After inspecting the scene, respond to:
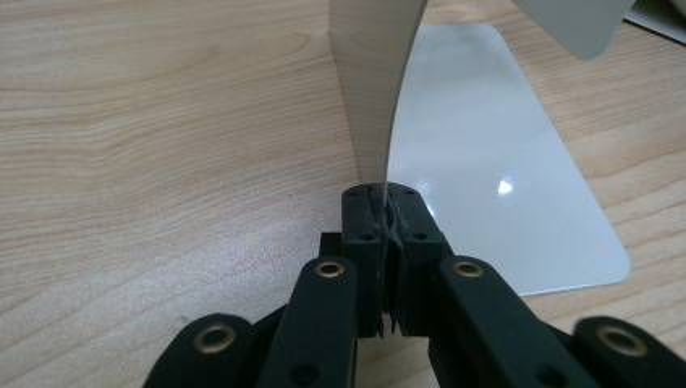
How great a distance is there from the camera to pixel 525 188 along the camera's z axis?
0.130 metres

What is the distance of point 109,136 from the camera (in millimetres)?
126

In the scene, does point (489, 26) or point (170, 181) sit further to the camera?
point (489, 26)

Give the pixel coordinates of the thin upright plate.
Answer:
(374, 88)

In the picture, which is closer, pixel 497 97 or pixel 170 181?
pixel 170 181

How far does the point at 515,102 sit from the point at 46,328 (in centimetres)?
18.3

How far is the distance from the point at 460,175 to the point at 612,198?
2.30 inches

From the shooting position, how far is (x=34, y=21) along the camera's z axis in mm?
156

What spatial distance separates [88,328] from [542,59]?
213mm

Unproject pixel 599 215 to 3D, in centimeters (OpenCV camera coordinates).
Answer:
(9.3, 0.8, 12.6)

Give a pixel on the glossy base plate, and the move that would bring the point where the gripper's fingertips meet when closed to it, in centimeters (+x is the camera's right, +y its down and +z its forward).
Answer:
[502, 162], offset (5.2, -2.0, 2.2)

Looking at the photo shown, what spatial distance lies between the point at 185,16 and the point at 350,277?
0.161 metres

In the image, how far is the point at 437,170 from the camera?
0.131 meters

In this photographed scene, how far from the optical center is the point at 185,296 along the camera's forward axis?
99mm

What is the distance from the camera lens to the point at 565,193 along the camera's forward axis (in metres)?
0.130

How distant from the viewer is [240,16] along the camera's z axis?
171 mm

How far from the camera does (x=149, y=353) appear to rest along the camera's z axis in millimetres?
91

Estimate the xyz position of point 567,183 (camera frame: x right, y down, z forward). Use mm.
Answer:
(85, -4, 133)

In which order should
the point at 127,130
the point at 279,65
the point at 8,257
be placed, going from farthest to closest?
the point at 279,65 → the point at 127,130 → the point at 8,257
